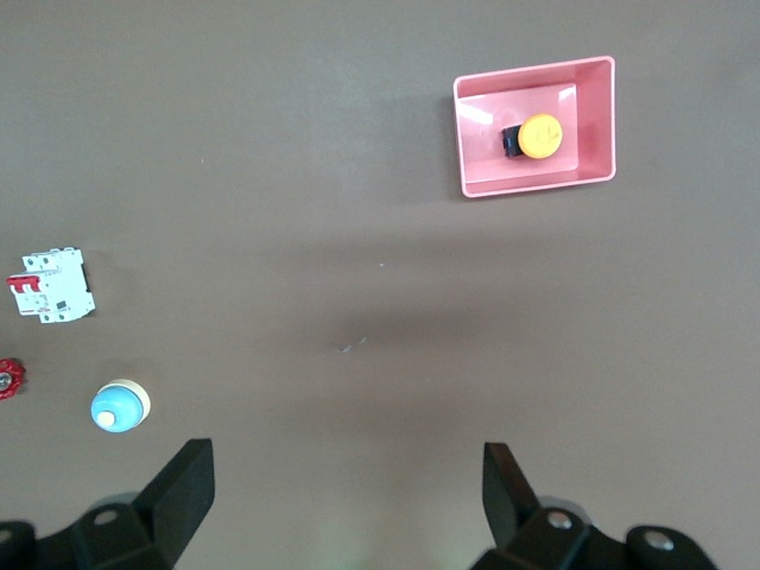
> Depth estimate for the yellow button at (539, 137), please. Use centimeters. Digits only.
41.4
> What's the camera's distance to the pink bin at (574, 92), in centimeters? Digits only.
47.7
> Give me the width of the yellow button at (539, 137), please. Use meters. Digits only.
0.040
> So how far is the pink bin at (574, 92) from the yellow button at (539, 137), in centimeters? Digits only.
10.9
